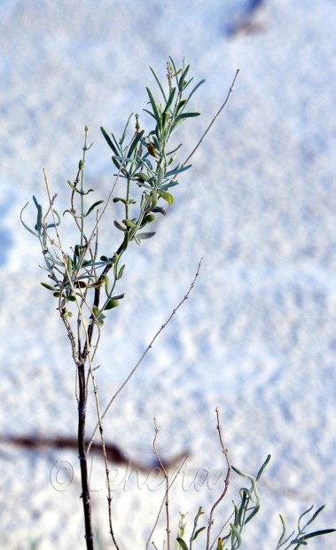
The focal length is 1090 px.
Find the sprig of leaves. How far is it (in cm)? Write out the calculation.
Location: (136, 220)
Endpoints: (61, 313), (189, 66)
Size in the image = √((189 − 61)² + (313 − 66)²) = 278 px
Actual size ≈ 16.9 cm
Distance from the camera = focal length × actual size / size in the image = 1090 × 16.9 / 278 = 66.3 cm
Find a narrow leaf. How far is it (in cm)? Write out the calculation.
Location: (153, 106)
Endpoints: (147, 87), (160, 124)
Size in the image = √((160 − 147)² + (124 − 87)²) = 39 px
Actual size ≈ 2.3 cm
Distance from the camera = focal length × actual size / size in the image = 1090 × 2.3 / 39 = 64.3 cm
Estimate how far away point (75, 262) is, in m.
0.68
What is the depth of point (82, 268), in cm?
67.4
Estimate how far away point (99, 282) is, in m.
0.66
